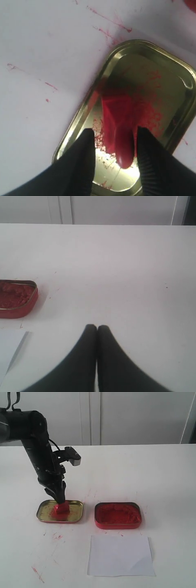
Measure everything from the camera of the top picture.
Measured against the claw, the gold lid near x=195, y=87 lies right.
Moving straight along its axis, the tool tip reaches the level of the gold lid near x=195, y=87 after 54 mm.
